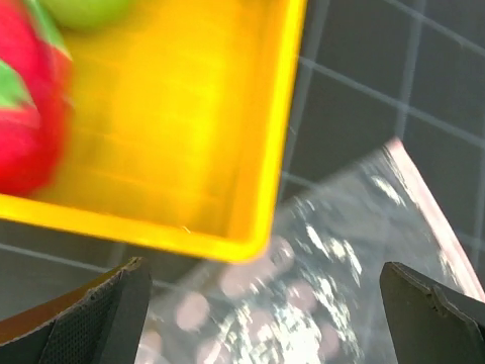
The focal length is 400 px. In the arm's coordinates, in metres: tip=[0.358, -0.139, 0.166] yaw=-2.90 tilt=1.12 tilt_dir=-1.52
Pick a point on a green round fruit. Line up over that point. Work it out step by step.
Green round fruit: pixel (79, 4)
Where the gripper would land: (193, 289)
Gap right in the picture ≈ -0.085 m
Gap up in the picture ≈ 0.164 m
Picture right, in the arm's axes = (cos(yaw), sin(yaw)) = (cos(-2.90), sin(-2.90)) = (-0.971, -0.239)
Picture up, in the arm's axes = (-sin(yaw), cos(yaw)) = (0.239, -0.971)
Move = gap right × picture right + gap up × picture up = -0.085 × (-0.971, -0.239) + 0.164 × (0.239, -0.971) = (0.122, -0.139) m
Goal = tip + move = (0.358, -0.139) + (0.122, -0.139) = (0.480, -0.278) m
Length of the move = √(0.122² + (-0.139)²) = 0.185 m
Lined up already (within 0.02 m)? 0.185 ≥ 0.02, so no
